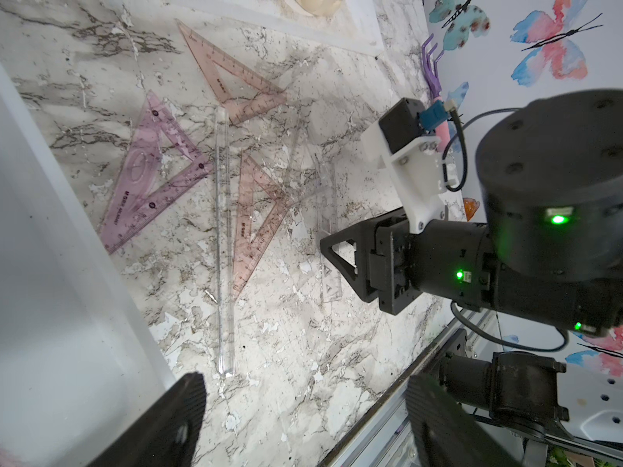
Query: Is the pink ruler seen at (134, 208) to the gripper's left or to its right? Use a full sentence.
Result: Relative to my fingers, the pink ruler seen at (134, 208) is on my left.
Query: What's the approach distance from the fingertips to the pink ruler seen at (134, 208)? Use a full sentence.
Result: In the pointing direction, the distance still to close between the jaws and the pink ruler seen at (134, 208) is 115 millimetres.
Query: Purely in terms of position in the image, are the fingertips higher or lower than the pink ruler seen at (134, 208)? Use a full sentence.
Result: The fingertips are lower in the image.
